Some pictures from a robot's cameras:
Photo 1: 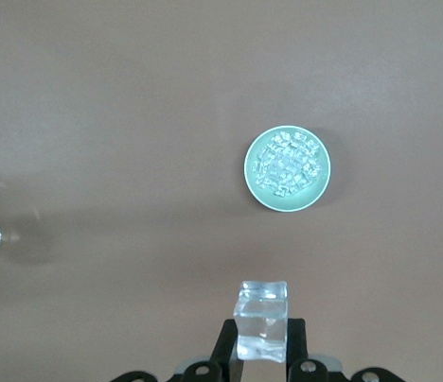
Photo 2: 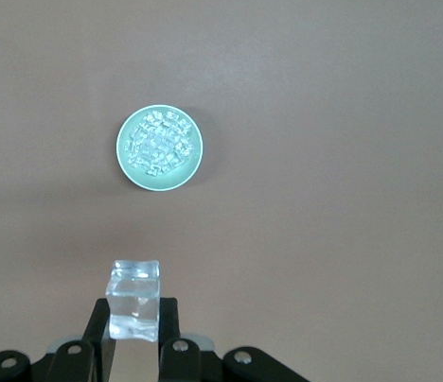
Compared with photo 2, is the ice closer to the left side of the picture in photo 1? no
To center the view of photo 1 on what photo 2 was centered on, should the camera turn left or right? right
